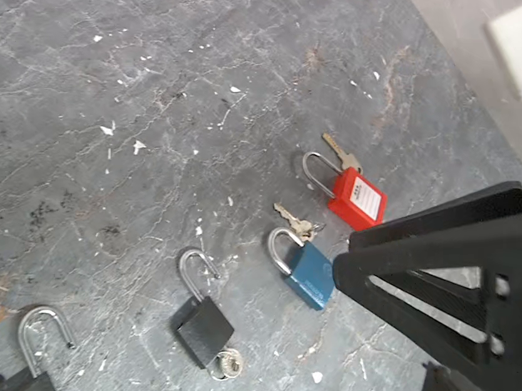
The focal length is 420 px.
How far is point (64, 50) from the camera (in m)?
0.31
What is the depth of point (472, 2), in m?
0.61
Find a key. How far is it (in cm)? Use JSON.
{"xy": [350, 161], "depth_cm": 40.9}
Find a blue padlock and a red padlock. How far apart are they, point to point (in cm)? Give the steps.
Blue padlock: at (312, 281), depth ~ 31.7 cm
Red padlock: at (358, 200), depth ~ 36.5 cm
Difference in the image plane ~ 7.3 cm
Depth difference = 36.5 - 31.7 = 4.8 cm
Straight-line distance = sqrt(difference in the image plane**2 + depth difference**2) = sqrt(7.3**2 + 4.8**2) = 8.7 cm
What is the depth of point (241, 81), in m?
0.39
